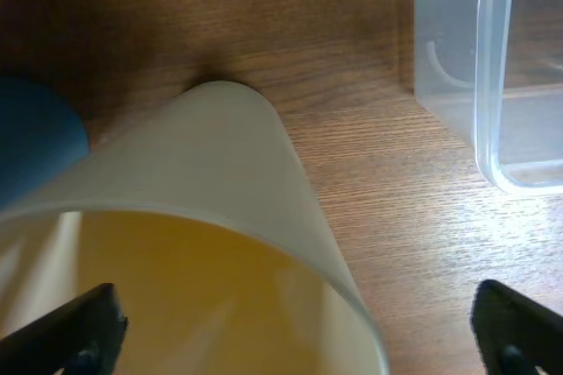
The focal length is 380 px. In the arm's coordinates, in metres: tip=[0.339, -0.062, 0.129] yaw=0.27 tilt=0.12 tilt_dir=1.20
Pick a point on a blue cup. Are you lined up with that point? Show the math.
Blue cup: pixel (6, 132)
Going straight down, the gripper lands at: (283, 142)
Gap right in the picture ≈ -0.117 m
Gap up in the picture ≈ 0.024 m
Picture right, in the arm's axes = (cos(yaw), sin(yaw)) = (cos(0.27), sin(0.27)) = (0.964, 0.267)
Picture up, in the arm's axes = (-sin(yaw), cos(yaw)) = (-0.267, 0.964)
Move = gap right × picture right + gap up × picture up = -0.117 × (0.964, 0.267) + 0.024 × (-0.267, 0.964) = (-0.119, -0.008) m
New position = tip + move = (0.339, -0.062) + (-0.119, -0.008) = (0.220, -0.070) m
Distance to move = √((-0.119)² + (-0.008)²) = 0.119 m
Lined up (within 0.02 m)? 0.119 ≥ 0.02, so no
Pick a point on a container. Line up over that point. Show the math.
Container: pixel (546, 37)
Going straight down, the gripper lands at: (283, 142)
Gap right in the picture ≈ 0.152 m
Gap up in the picture ≈ 0.062 m
Picture right, in the arm's axes = (cos(yaw), sin(yaw)) = (cos(0.27), sin(0.27)) = (0.964, 0.267)
Picture up, in the arm's axes = (-sin(yaw), cos(yaw)) = (-0.267, 0.964)
Move = gap right × picture right + gap up × picture up = 0.152 × (0.964, 0.267) + 0.062 × (-0.267, 0.964) = (0.130, 0.100) m
New position = tip + move = (0.339, -0.062) + (0.130, 0.100) = (0.469, 0.038) m
Distance to move = √(0.130² + 0.100²) = 0.164 m
Lined up before the move (within 0.02 m)? 0.164 ≥ 0.02, so no
